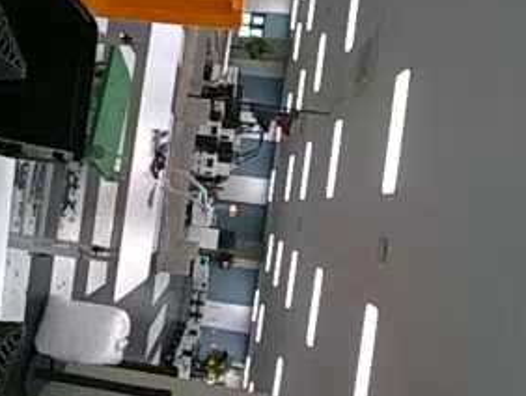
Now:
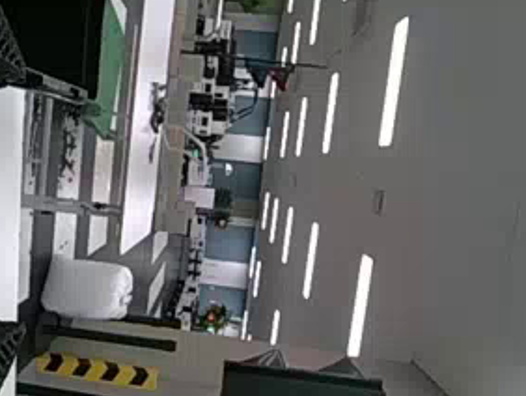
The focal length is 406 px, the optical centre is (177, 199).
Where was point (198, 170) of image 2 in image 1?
[202, 211]
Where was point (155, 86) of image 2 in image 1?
[157, 133]
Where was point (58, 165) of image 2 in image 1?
[60, 204]
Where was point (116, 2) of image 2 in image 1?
[125, 50]
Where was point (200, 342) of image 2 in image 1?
[197, 393]
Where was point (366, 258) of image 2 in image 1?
[371, 308]
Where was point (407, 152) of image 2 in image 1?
[411, 201]
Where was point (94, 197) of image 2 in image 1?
[95, 238]
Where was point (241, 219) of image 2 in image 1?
[245, 261]
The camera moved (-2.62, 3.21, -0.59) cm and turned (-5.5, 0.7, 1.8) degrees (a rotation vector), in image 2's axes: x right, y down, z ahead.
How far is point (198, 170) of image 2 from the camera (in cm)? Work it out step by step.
Same point in image 1: (202, 211)
Lens distortion: small
Without the rotation = (202, 211) rotated by (5.5, -0.7, -1.8) degrees = (197, 171)
Parallax in x = 197 - 198 = -1 px, too small to triangulate
Depth by eye: about 988.7 cm
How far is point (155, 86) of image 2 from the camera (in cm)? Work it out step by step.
Same point in image 1: (157, 133)
Lens distortion: small
Without the rotation = (157, 133) rotated by (5.5, -0.7, -1.8) degrees = (149, 93)
Parallax in y = 93 - 86 = 7 px, too small to triangulate
Depth by eye: about 166.1 cm
